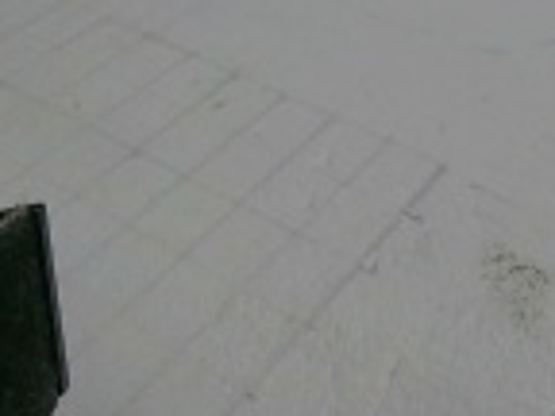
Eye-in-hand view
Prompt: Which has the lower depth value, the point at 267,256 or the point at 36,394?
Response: the point at 36,394

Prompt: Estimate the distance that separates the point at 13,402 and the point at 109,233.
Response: 0.145 meters

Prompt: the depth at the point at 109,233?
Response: 0.228 meters

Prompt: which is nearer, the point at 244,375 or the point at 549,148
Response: the point at 244,375

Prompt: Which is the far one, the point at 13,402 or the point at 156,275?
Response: the point at 156,275

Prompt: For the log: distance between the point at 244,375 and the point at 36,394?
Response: 0.107 meters

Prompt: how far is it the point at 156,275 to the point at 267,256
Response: 0.029 meters

